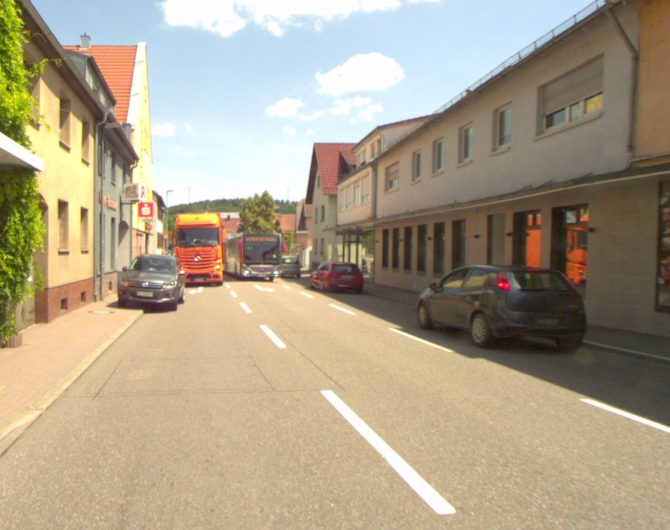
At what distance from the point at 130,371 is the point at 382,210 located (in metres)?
24.2

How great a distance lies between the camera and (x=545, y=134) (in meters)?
16.1

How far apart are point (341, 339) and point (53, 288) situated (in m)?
6.60

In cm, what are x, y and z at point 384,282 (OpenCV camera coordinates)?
(220, 95, 3030)

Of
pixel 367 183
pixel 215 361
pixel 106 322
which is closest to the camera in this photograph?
pixel 215 361

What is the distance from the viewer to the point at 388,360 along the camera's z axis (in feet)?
29.9

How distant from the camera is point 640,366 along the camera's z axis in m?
10.2

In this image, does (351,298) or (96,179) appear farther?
(351,298)

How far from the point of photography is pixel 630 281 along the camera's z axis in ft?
41.6

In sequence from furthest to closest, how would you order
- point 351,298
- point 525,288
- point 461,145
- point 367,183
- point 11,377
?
point 367,183 → point 351,298 → point 461,145 → point 525,288 → point 11,377

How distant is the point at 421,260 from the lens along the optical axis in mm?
25113

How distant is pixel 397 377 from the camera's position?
787 centimetres

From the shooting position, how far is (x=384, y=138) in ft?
110

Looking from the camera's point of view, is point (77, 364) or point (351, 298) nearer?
point (77, 364)

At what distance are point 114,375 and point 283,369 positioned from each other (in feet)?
8.29

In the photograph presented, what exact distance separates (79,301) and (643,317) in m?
13.0

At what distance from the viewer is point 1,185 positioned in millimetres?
7646

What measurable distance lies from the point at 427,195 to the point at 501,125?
231 inches

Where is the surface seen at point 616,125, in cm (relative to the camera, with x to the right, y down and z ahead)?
(554, -290, 1317)

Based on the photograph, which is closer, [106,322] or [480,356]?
[480,356]

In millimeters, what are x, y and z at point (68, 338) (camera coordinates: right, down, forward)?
(-5439, 1520, 10113)

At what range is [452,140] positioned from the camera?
70.9 ft

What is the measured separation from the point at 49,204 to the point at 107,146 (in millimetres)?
7833
